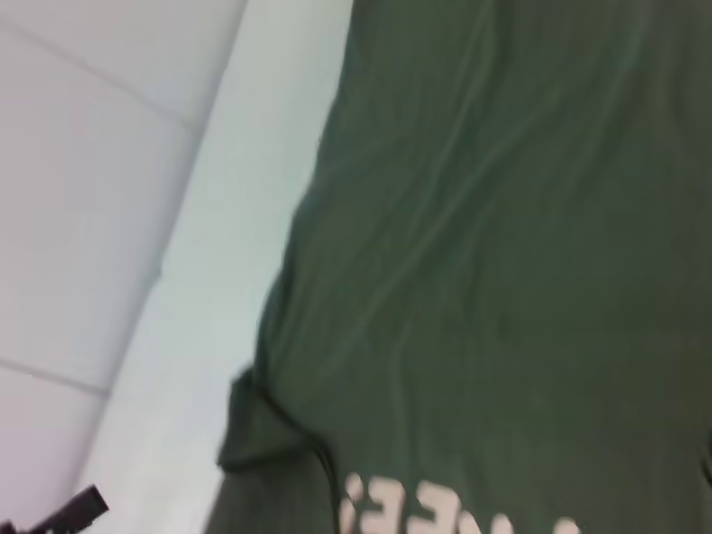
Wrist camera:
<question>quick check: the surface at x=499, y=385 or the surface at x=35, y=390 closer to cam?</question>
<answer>the surface at x=499, y=385</answer>
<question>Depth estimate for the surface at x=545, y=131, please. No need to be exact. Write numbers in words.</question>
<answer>forty-two centimetres</answer>
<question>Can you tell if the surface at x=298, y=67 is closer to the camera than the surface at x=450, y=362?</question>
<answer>no</answer>
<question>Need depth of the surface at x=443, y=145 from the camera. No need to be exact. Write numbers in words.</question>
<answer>fifty centimetres</answer>
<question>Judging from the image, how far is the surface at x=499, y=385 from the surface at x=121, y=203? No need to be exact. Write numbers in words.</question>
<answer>sixty-four centimetres</answer>
